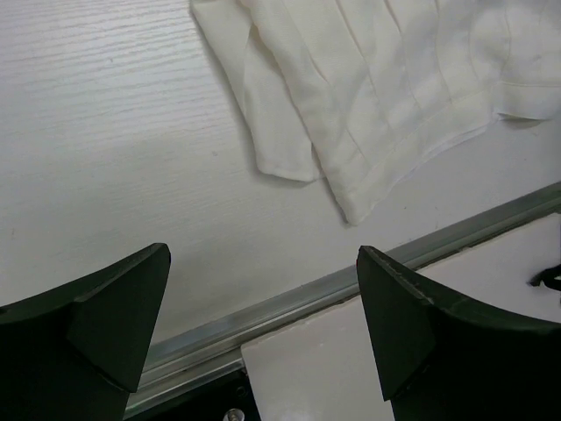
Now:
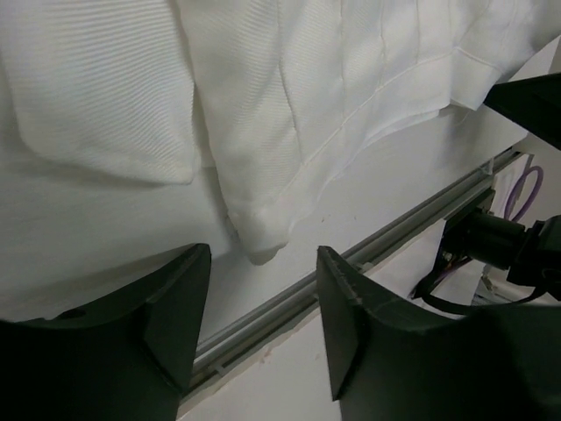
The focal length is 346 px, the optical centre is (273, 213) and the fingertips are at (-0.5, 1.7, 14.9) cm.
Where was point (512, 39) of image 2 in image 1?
[552, 63]
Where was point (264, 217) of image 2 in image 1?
[352, 198]
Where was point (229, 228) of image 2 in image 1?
[338, 207]
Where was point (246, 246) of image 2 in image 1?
[347, 215]
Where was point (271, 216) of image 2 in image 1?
[356, 198]
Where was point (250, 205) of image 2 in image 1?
[343, 192]
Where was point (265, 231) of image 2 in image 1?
[355, 207]
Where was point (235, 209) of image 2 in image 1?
[339, 196]
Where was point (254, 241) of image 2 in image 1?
[350, 213]
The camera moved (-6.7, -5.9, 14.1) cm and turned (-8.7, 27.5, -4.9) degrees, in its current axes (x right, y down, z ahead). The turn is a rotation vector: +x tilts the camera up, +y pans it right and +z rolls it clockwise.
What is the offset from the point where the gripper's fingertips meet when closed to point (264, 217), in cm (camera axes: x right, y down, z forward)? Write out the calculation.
Same point in image 1: (352, 198)
Lens distortion: small
With the camera's turn undone = (352, 198) rotated by (8.7, -27.5, 4.9) degrees = (186, 143)
Shift in x = 186 - 264 = -78 px
Pixels from centre = 186 - 273 = -87 px
Depth = (focal length · move right - pixels from centre · move ahead) / shift = (346 · (-6.7) - (-87) · 14.1) / (-78) = (-2318.2 - (-1226.7)) / (-78) = -1091.5 / (-78) = 14.0 cm
Right of the camera = (x - centre x) · depth / focal length = (264 - 273) · 14.0 / 346 = -0.4 cm
Down from the camera = (y - centre y) · depth / focal length = (217 - 213) · 14.0 / 346 = 0.2 cm
From the fingertips = (right, down, depth) - fingertips = (-0.4, 0.2, 14.0) - (-0.5, 1.7, 14.9) = (0.1, -1.5, -0.9) cm
If I closed now, would that point be between the fingertips? maybe
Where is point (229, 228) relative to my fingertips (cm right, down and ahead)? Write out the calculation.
Same point in image 1: (338, 207)
Lens distortion: small
With the camera's turn undone = (338, 207) rotated by (8.7, -27.5, 4.9) degrees = (170, 150)
Shift in y = 150 - 228 = -78 px
Pixels from centre = 150 - 213 = -63 px
Depth = (focal length · move down - pixels from centre · move ahead) / shift = (346 · (-5.9) - (-63) · 14.1) / (-78) = (-2041.4 - (-888.3)) / (-78) = -1153.1 / (-78) = 14.8 cm
Right of the camera = (x - centre x) · depth / focal length = (229 - 273) · 14.8 / 346 = -1.9 cm
Down from the camera = (y - centre y) · depth / focal length = (228 - 213) · 14.8 / 346 = 0.6 cm
From the fingertips = (right, down, depth) - fingertips = (-1.9, 0.6, 14.8) - (-0.5, 1.7, 14.9) = (-1.4, -1.1, -0.1) cm
If I closed now, would that point be between the fingertips? maybe
